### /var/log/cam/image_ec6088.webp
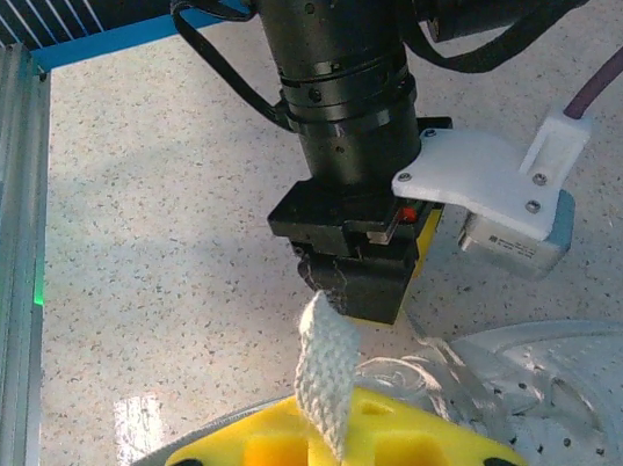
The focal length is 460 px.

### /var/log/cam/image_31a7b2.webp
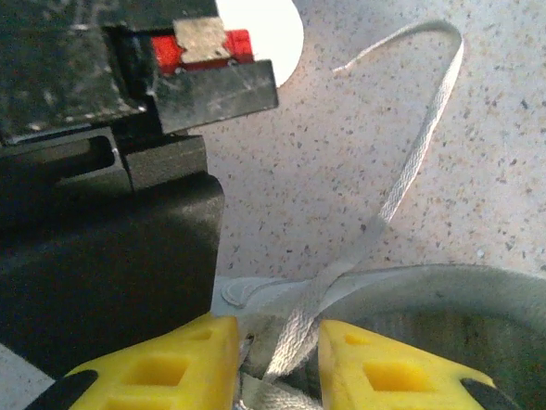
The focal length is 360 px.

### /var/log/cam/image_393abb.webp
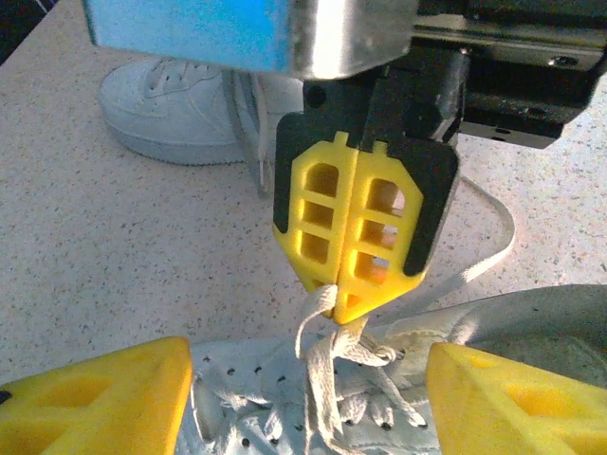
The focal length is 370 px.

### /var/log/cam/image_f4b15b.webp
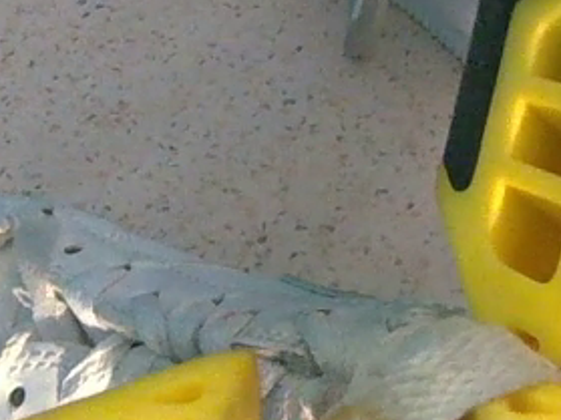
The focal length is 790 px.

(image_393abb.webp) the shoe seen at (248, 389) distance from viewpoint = 16 centimetres
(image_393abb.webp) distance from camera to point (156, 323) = 26 centimetres
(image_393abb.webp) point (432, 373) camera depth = 9 centimetres
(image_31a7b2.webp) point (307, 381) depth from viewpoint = 11 centimetres
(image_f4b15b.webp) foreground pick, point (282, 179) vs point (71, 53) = Point (282, 179)
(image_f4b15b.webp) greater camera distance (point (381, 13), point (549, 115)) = Point (381, 13)
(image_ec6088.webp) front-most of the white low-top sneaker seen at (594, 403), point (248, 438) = Point (248, 438)
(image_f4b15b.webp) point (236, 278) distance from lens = 16 centimetres
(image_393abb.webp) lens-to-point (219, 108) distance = 26 centimetres
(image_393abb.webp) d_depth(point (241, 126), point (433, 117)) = 17 centimetres
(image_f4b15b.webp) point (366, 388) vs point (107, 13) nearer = Point (366, 388)
